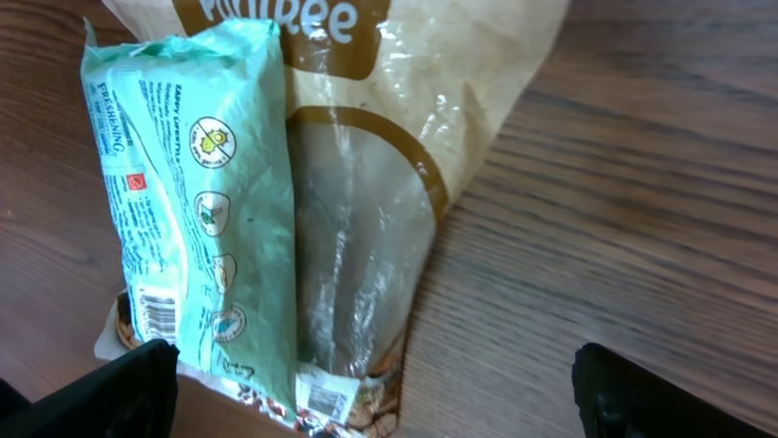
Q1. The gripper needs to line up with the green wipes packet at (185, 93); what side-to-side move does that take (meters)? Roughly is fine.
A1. The horizontal offset in the image from the tool tip to the green wipes packet at (185, 93) is 0.05 meters to the left.

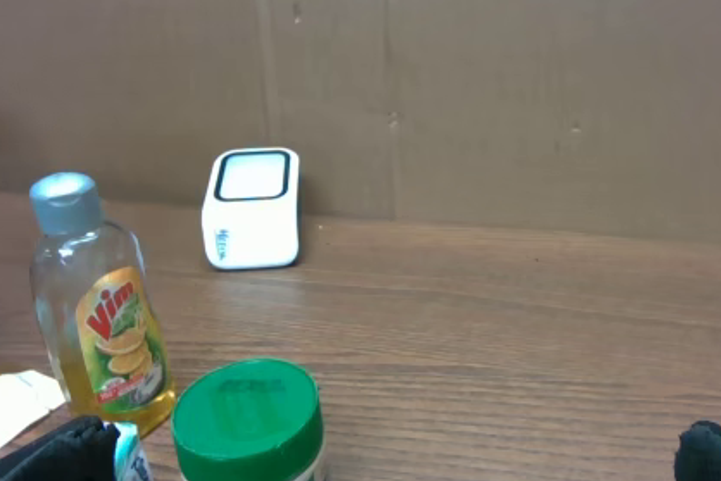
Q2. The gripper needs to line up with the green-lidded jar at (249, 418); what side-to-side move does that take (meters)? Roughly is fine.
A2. The horizontal offset in the image from the tool tip to the green-lidded jar at (249, 418) is 0.07 meters to the left.

